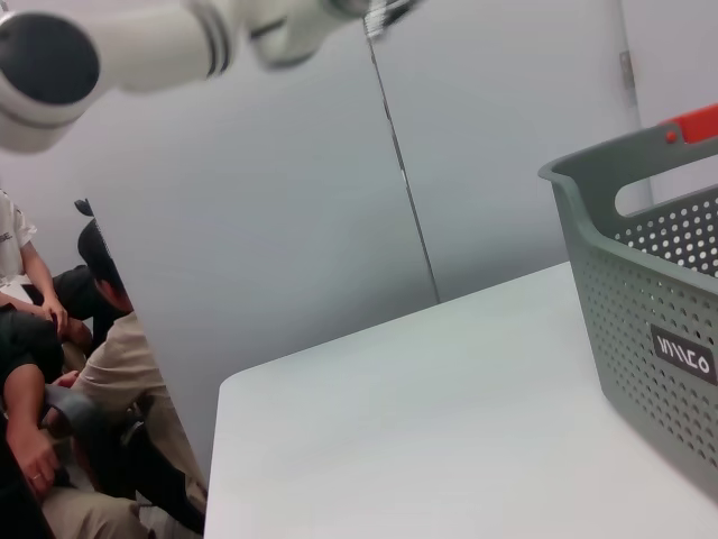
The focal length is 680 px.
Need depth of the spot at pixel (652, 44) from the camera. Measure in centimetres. Around 78.2 centimetres.
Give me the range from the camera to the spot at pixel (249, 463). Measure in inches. Around 24.5 inches.
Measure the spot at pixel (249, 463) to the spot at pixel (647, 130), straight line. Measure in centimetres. Around 44.3 centimetres.
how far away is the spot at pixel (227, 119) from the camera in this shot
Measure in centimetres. Around 84.2 centimetres.
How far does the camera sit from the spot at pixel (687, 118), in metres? Around 0.547 metres.
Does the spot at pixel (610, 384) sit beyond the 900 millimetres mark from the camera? No.
